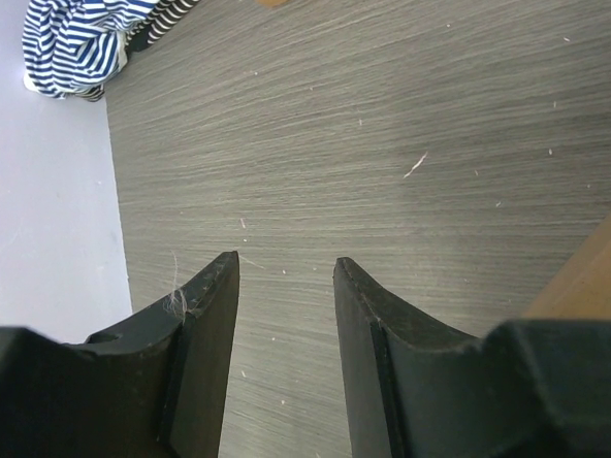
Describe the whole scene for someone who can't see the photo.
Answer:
A dark two-fingered gripper points at a mostly bare grey-brown surface with a wood-like grain and a few light specks and scratches. Striped blue and white fabric is at the top left beside a plain pale area, and a brown edge shows at the right.
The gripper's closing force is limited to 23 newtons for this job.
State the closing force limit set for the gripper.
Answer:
23 newtons
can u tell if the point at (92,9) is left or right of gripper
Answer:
left
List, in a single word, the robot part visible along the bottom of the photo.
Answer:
Gripper
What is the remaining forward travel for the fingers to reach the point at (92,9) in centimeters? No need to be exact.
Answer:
31 centimetres
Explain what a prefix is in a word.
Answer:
A prefix is a group of letters added to the start of a word to change its meaning.
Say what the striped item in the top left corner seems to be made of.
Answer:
Fabric
